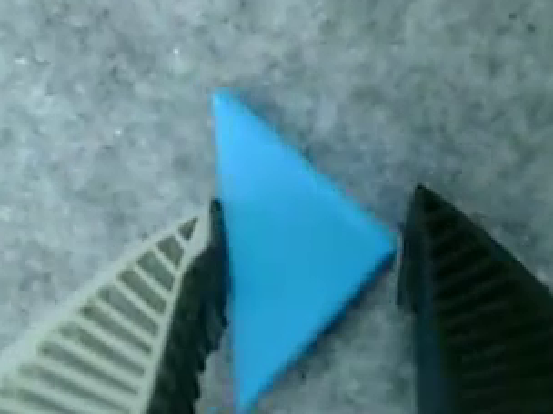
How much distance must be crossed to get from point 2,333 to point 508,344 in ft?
0.33

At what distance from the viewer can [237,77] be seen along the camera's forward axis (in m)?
0.14

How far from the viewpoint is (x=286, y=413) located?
15.1 centimetres

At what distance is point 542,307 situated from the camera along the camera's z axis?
0.10 metres

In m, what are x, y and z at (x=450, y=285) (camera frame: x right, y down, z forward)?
(0.023, 0.010, 0.109)

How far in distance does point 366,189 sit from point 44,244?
0.197 ft

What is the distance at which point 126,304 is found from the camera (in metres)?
0.10

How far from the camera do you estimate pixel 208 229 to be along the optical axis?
0.12 meters

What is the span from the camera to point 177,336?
10.4cm

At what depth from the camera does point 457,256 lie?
0.374 feet

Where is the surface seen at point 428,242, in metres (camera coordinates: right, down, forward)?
(0.022, 0.005, 0.117)

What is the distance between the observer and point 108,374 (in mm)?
95

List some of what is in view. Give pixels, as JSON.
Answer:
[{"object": "blue triangle", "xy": [291, 246]}]
